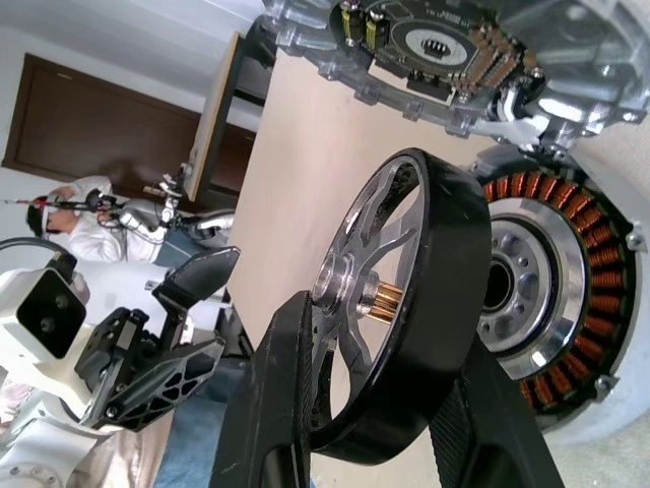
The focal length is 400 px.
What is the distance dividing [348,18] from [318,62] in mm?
24

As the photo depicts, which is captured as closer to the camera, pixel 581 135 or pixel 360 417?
pixel 360 417

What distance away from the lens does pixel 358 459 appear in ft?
0.231

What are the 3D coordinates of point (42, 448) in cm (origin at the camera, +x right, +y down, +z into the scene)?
(-17.2, 12.8, 24.3)

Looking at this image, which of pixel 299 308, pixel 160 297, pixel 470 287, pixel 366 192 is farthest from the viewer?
pixel 160 297

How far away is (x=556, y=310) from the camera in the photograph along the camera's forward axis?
0.363 feet

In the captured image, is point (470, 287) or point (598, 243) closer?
point (470, 287)

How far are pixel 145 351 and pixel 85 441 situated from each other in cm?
7.7

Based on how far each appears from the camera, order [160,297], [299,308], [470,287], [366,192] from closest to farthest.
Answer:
1. [470,287]
2. [299,308]
3. [366,192]
4. [160,297]

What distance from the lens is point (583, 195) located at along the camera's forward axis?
0.111 m

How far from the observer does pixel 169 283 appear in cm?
24.5

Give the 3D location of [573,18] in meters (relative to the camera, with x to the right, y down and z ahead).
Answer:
(0.039, -0.035, 0.063)

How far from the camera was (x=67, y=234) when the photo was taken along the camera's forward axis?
1443 mm

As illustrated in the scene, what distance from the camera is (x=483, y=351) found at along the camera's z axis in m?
0.074

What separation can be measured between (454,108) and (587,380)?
8.4cm

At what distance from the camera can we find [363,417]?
6.4 centimetres

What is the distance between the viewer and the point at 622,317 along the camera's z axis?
0.318 feet

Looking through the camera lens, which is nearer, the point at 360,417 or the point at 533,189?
the point at 360,417

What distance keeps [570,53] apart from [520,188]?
2.47 inches

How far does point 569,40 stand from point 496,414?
0.064m

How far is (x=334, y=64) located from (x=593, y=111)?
0.069m

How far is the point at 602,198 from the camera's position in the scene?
108 mm

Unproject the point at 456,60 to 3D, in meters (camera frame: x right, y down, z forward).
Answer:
(0.034, -0.046, 0.101)
